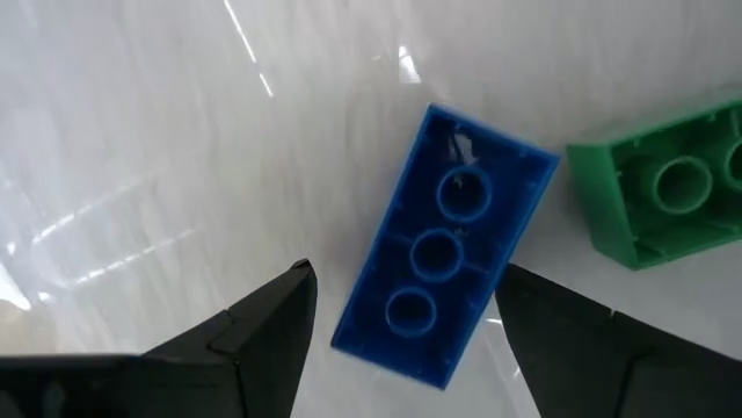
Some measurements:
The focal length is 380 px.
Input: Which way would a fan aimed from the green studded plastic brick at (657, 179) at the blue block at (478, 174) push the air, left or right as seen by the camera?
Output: left
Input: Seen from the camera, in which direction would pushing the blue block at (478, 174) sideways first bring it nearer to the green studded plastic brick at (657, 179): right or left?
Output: right
